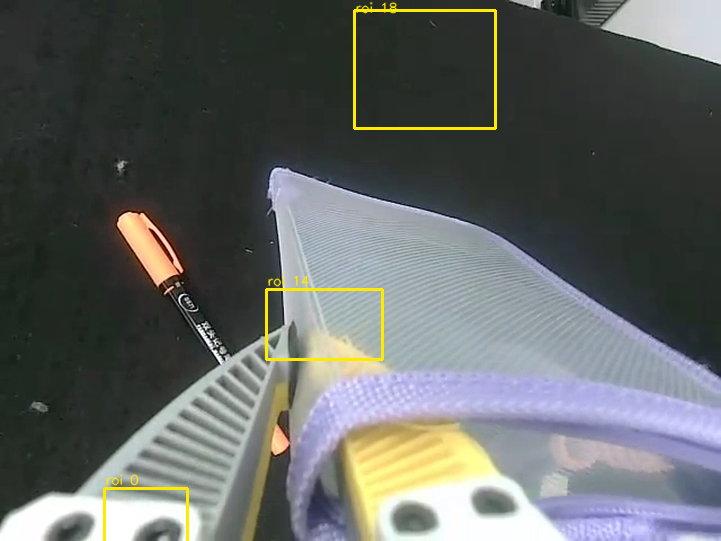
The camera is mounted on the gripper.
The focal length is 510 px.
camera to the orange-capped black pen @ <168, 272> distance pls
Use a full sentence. From the look of it, the orange-capped black pen @ <168, 272> is 0.263 meters from the camera.
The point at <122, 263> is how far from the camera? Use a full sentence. The camera's distance to the point at <122, 263> comes out to 0.261 meters.
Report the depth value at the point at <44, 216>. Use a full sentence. The camera is separated from the point at <44, 216> by 0.259 meters.
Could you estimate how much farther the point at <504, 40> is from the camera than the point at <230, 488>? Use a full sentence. The camera's distance to the point at <504, 40> is greater than its distance to the point at <230, 488> by 0.280 meters.
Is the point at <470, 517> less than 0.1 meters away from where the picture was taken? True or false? true
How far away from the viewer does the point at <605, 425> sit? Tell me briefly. The depth of the point at <605, 425> is 0.101 meters.
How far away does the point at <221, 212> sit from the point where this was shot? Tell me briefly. The point at <221, 212> is at a depth of 0.281 meters.
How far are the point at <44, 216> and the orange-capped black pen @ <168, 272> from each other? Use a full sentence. The point at <44, 216> and the orange-capped black pen @ <168, 272> are 0.067 meters apart.
